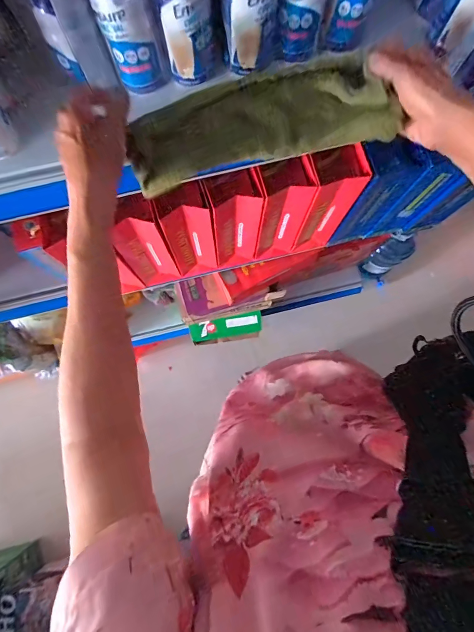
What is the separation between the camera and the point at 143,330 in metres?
1.282

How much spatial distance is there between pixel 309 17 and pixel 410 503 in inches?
17.82

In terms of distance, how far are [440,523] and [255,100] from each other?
0.376 metres

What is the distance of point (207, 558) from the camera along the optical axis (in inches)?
7.86

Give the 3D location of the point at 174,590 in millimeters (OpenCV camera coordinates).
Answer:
(-34, 148, 176)

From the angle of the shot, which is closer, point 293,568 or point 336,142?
point 293,568

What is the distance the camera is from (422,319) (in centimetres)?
131.7

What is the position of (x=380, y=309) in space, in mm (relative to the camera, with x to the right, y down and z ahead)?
(616, -30, 1404)

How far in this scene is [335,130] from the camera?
338mm

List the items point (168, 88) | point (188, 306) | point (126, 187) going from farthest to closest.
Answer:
point (188, 306) > point (168, 88) > point (126, 187)

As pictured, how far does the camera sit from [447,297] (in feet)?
4.004

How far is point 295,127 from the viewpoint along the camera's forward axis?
344 mm

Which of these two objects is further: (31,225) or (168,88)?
(31,225)

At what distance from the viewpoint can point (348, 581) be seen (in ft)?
0.535

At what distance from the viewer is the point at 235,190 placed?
0.497 m

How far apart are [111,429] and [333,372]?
23.9cm

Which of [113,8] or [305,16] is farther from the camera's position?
[305,16]

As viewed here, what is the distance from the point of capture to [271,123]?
0.342 m

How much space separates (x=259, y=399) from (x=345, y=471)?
17.1 centimetres

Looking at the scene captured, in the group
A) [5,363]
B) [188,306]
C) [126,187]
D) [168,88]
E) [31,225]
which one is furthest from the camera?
[5,363]

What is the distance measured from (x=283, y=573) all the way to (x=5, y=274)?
3.059 ft

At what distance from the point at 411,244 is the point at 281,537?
1.131 m

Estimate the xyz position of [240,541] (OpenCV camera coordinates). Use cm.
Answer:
(0.2, 14.5, 21.1)
